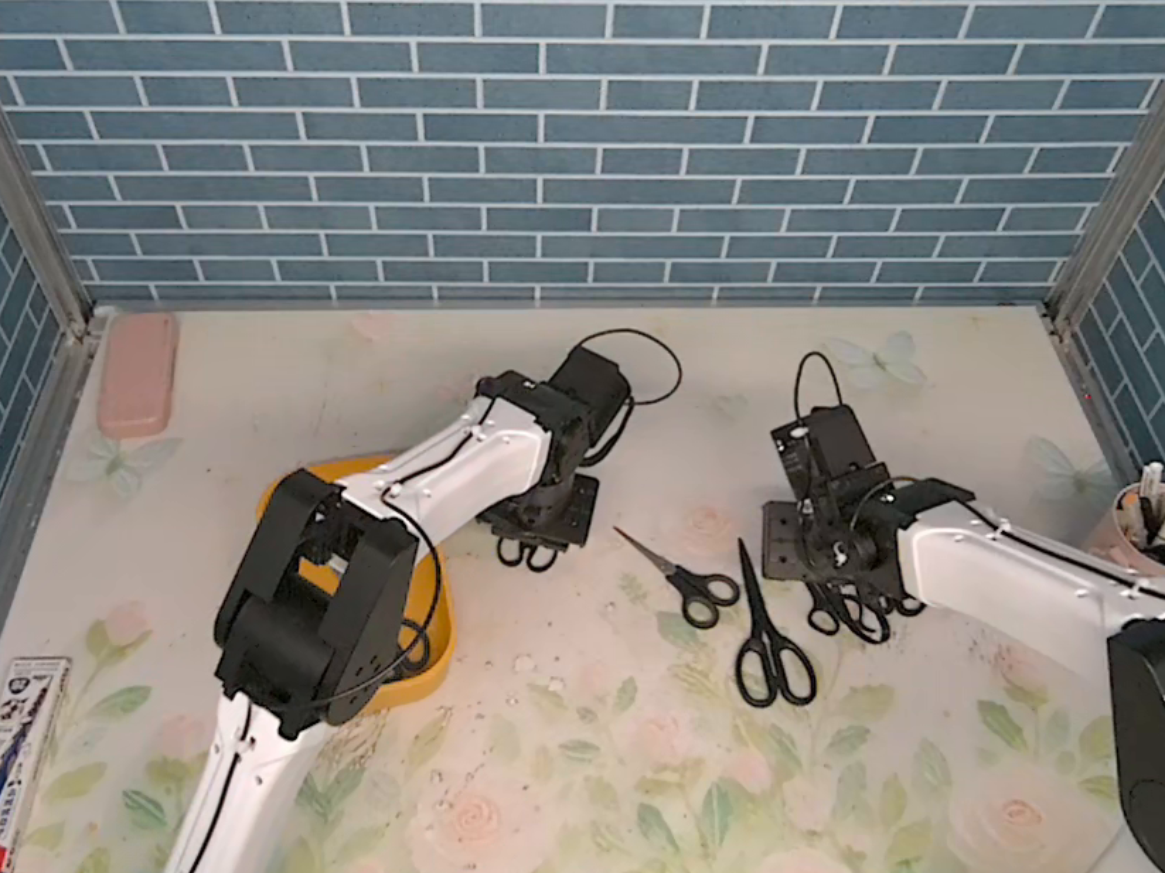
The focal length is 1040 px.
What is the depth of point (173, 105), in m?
1.056
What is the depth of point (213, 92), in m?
1.051
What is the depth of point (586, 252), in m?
1.218
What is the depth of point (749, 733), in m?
0.909
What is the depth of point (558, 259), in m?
1.224
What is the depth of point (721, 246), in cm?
120.7
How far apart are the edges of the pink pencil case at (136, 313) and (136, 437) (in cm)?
16.9
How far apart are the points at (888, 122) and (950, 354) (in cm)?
29.8
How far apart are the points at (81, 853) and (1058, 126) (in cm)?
114.8
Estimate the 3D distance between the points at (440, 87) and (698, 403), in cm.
43.5
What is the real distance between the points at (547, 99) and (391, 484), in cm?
55.4
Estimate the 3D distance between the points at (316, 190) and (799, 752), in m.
0.754
